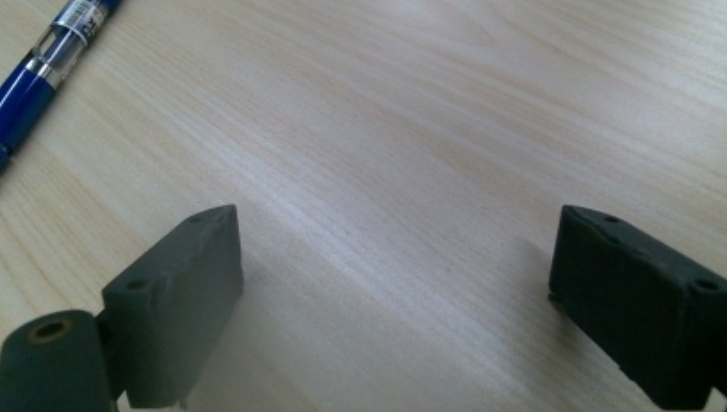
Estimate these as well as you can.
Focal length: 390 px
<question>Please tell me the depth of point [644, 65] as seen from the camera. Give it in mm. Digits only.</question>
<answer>146</answer>
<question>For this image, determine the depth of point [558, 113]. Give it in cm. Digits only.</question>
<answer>13.4</answer>
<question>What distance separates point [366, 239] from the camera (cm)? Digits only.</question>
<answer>11.1</answer>
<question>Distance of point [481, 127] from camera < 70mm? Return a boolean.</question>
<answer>false</answer>
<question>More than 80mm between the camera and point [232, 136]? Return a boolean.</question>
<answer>true</answer>
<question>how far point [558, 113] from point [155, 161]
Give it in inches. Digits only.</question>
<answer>5.4</answer>
